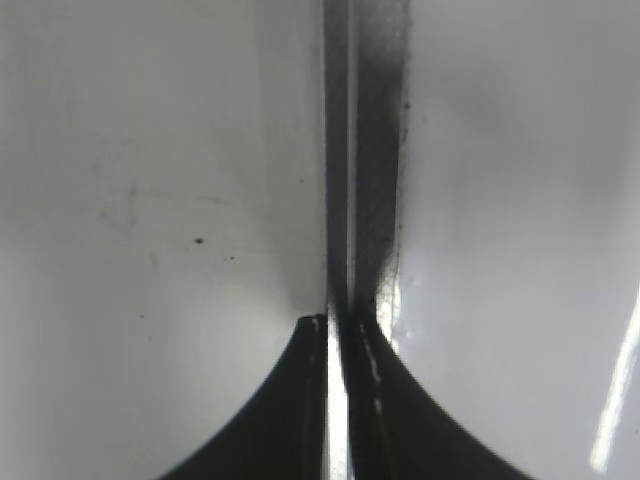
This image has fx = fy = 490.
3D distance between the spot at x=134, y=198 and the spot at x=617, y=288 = 10.7 centimeters.
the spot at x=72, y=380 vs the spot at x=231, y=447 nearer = The spot at x=231, y=447.
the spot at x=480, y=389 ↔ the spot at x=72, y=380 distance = 10.1 centimeters.
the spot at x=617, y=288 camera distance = 10.9 centimeters.
